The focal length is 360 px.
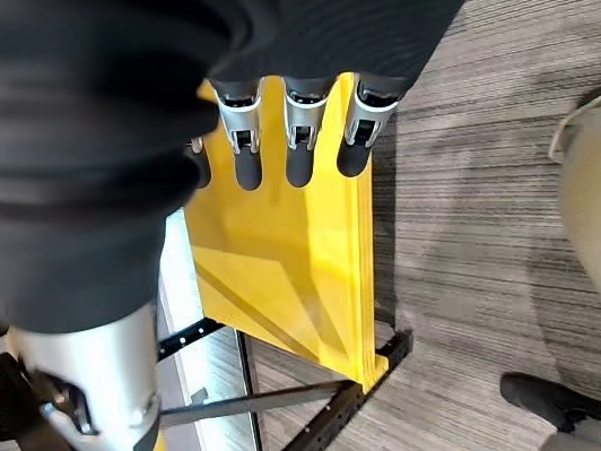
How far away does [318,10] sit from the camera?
0.065 metres

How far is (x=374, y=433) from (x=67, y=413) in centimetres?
89.8

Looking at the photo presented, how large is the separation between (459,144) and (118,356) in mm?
603

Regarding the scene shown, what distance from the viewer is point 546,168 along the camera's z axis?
20.64 inches

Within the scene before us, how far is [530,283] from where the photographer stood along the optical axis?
56.8 cm

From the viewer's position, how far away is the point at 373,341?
1.853 feet

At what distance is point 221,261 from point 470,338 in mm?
475

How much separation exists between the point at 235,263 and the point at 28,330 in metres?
0.610

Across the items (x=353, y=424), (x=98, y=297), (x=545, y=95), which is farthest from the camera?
(x=353, y=424)

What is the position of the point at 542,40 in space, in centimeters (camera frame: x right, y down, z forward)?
(31.5, -24.1, 49.5)

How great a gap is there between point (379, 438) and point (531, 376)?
0.384 m

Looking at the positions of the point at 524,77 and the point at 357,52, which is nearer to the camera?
the point at 357,52

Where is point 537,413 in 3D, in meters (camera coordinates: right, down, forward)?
(0.379, 0.302, 0.581)

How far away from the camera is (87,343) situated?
2.62 inches

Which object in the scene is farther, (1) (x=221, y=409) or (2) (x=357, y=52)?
(1) (x=221, y=409)

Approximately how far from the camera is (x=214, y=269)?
28.12 inches

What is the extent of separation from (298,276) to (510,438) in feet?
1.578

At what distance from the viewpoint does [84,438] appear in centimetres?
7.8

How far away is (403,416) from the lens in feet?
2.504

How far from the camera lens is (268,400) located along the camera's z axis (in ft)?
1.800

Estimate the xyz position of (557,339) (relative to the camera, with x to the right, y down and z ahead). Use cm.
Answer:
(39.4, 17.6, 56.4)

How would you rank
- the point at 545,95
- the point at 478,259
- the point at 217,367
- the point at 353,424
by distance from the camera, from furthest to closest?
the point at 217,367
the point at 353,424
the point at 478,259
the point at 545,95

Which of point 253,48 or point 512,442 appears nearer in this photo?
point 253,48
